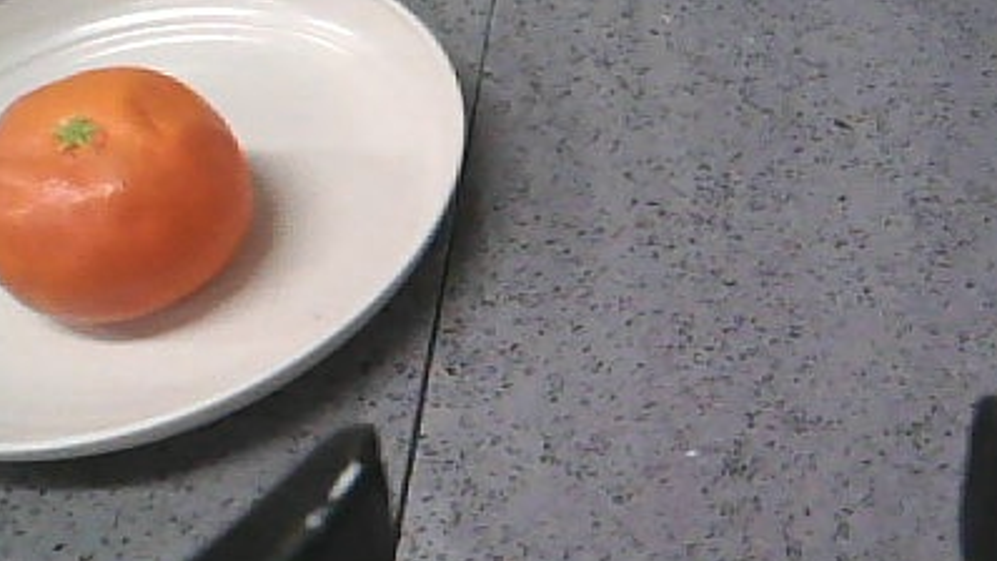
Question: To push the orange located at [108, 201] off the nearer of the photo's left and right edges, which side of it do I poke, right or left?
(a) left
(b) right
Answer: b

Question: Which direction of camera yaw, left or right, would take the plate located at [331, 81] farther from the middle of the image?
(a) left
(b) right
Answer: b

